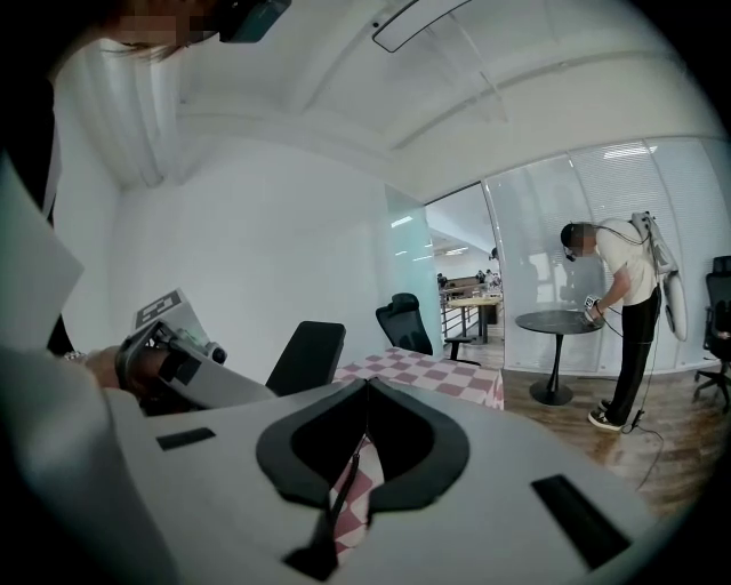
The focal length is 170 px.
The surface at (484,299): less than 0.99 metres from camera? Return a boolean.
False
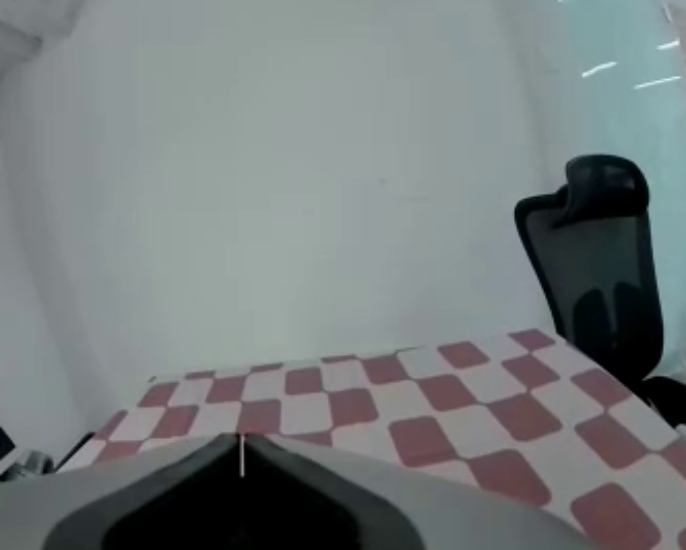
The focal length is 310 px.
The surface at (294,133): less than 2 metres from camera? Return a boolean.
True
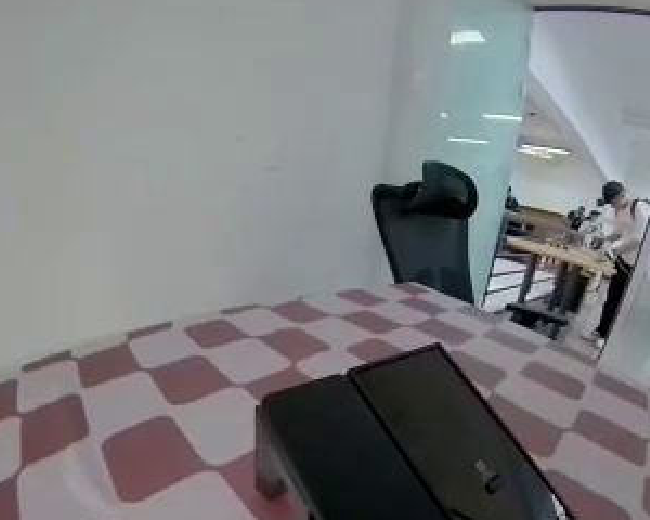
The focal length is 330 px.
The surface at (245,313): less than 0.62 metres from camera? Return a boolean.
True
